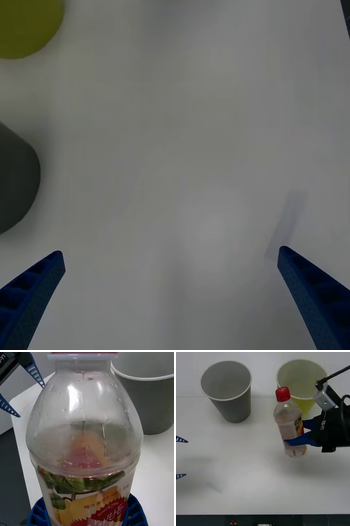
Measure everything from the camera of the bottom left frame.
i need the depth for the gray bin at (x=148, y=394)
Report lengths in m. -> 0.311 m
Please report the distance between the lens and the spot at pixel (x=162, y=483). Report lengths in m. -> 0.373 m
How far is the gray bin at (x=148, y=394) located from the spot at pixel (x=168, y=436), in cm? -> 19.8 cm
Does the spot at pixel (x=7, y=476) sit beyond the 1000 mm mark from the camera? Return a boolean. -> True
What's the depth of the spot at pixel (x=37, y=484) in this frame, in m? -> 0.482 m
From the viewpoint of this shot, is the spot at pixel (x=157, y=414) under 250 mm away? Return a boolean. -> False
